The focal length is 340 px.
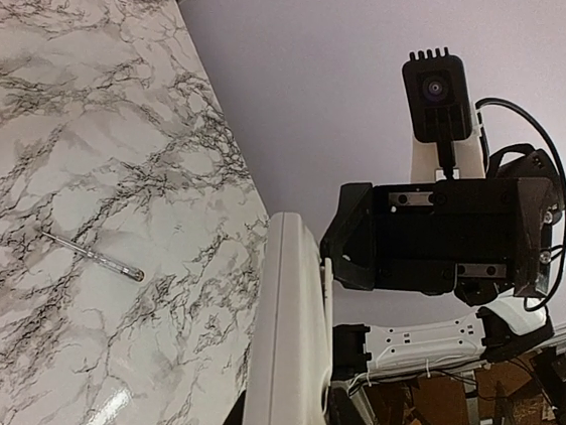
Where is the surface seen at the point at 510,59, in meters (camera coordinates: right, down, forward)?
(0.409, -0.282, 0.481)

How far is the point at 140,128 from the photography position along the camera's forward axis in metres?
0.429

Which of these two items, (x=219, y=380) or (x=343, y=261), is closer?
(x=343, y=261)

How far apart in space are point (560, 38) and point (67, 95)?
79.1cm

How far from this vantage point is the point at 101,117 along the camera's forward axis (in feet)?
1.218

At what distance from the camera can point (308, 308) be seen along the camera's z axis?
9.3 cm

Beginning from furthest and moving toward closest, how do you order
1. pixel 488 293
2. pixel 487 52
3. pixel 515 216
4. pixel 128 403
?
pixel 487 52
pixel 128 403
pixel 488 293
pixel 515 216

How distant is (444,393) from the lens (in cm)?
205.2

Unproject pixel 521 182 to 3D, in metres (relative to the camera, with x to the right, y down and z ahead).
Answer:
(0.123, -0.017, 0.147)

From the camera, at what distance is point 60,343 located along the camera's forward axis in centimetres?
24.8

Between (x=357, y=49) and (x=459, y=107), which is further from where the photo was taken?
(x=357, y=49)

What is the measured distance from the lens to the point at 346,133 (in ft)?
2.063

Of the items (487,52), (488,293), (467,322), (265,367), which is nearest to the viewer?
(265,367)

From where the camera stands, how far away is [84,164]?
13.13 inches

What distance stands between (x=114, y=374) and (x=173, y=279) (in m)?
0.146

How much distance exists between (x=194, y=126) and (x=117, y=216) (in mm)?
243

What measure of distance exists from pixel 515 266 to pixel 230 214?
1.507 feet

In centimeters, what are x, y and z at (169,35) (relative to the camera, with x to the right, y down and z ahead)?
(-20.9, -32.6, 54.7)

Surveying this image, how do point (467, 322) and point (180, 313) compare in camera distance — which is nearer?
point (180, 313)

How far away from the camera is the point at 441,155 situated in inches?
7.58

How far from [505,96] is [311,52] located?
37.2 cm

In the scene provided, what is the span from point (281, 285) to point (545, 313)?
1.516ft

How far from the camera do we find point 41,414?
0.666 ft
